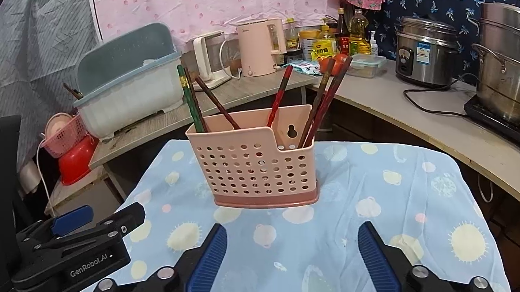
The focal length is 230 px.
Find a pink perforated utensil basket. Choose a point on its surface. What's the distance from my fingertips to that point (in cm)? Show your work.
Where the fingertips would meet: at (294, 233), depth ≈ 12.9 cm
Pink perforated utensil basket: at (247, 171), depth ≈ 33.3 cm
Ahead = object depth - fingertip depth = 33.3 - 12.9 = 20.4 cm
Right of the fingertips ≈ -6.9 cm
Down from the fingertips ≈ -3.6 cm
Total distance = √(ahead² + right² + down²) = √(20.4² + (-6.9)² + (-3.6)²) = 21.8 cm
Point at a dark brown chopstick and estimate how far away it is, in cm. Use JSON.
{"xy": [326, 102], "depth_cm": 30.2}
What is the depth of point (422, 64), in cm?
64.7
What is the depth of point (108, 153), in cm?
49.4
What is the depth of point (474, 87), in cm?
74.0
